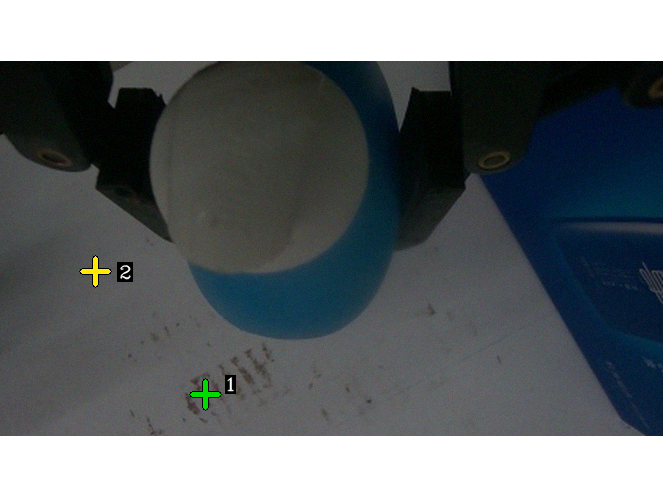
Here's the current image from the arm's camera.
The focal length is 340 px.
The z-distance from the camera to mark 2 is 0.24 m.
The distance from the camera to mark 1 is 0.24 m.
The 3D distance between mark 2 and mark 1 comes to 0.12 m.
